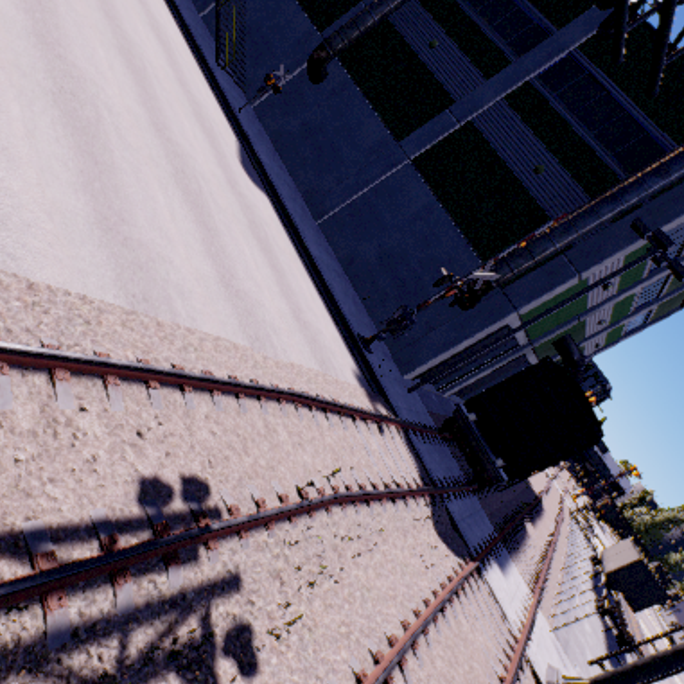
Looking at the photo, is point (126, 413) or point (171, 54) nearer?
point (126, 413)

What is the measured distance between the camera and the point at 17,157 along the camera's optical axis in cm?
757

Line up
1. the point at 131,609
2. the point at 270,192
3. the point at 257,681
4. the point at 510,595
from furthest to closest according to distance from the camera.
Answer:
the point at 270,192 > the point at 510,595 > the point at 257,681 > the point at 131,609

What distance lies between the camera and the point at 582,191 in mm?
22317

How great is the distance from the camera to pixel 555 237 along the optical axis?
2092 centimetres

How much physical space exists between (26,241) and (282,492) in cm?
534

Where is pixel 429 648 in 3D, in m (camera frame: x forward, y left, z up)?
(11.34, -1.48, -5.39)

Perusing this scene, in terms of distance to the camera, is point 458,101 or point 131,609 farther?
point 458,101

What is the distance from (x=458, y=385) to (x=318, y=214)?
11.5 meters

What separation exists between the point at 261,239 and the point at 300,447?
26.2ft

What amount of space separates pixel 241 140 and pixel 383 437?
13345 mm

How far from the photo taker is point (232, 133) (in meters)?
21.9

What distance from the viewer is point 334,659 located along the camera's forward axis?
8.14m

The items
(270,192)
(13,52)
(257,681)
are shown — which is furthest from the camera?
(270,192)

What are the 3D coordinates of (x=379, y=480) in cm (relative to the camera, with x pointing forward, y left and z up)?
(1412, -79, -312)

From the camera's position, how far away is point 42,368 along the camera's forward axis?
574 centimetres

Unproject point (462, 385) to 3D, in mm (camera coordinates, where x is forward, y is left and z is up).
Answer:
(30856, -5972, -1984)

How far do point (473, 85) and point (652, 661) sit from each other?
20.6 m

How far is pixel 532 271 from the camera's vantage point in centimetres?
2232

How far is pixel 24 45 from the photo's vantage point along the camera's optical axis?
9.56 m

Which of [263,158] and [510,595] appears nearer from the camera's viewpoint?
[510,595]

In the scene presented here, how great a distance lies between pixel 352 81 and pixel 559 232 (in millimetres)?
12472

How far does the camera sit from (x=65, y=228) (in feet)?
25.6
